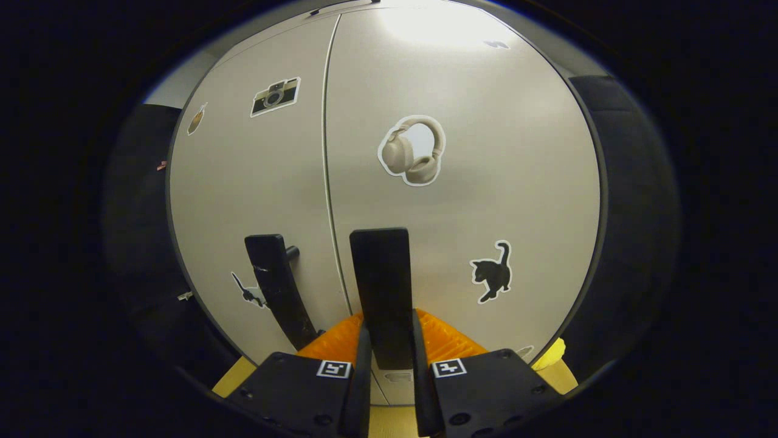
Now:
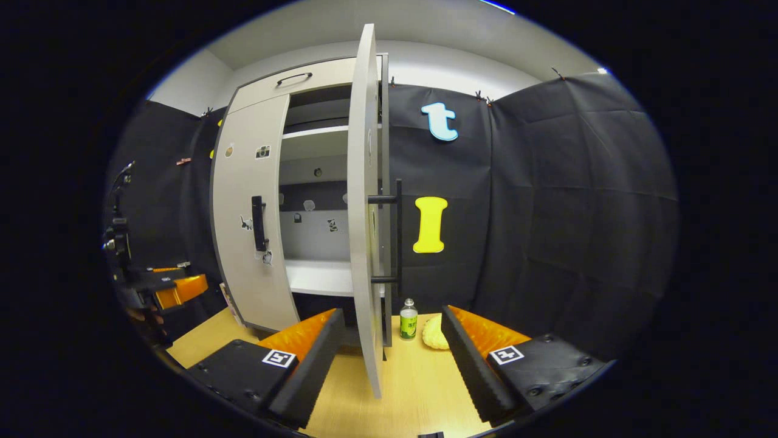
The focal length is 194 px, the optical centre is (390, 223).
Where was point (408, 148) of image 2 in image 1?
hidden
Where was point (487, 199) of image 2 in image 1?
hidden
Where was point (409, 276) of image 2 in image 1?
hidden
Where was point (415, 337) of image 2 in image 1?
hidden
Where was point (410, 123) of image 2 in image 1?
hidden
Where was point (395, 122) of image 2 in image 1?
hidden
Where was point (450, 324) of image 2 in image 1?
on the gripper
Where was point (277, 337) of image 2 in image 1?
on the gripper
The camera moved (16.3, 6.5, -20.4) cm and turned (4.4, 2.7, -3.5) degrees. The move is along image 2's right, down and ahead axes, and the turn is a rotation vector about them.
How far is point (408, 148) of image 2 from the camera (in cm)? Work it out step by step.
In image 1: hidden, so can't triangulate
Depth by eye: about 86.2 cm
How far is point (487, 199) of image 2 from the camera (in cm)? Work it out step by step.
In image 1: hidden, so can't triangulate
Depth by eye: about 94.5 cm
